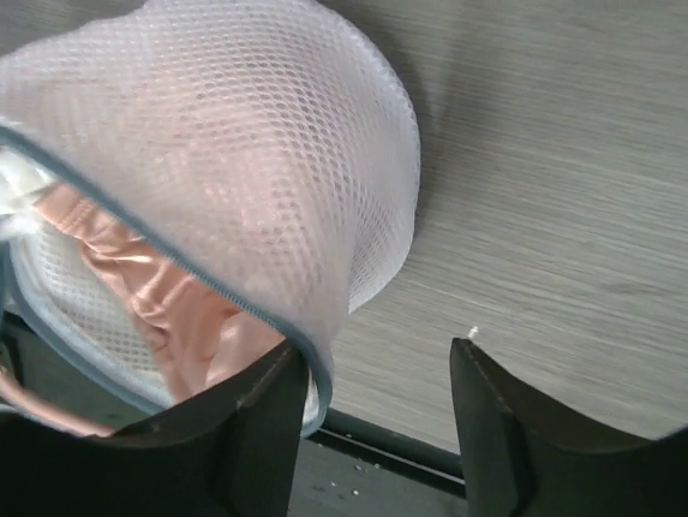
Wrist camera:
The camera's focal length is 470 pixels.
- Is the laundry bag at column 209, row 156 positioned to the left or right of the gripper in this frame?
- left
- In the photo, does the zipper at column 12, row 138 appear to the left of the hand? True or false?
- true
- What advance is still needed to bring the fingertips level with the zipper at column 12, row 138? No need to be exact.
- ~2 cm
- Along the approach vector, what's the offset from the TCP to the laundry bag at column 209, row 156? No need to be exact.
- ~4 cm
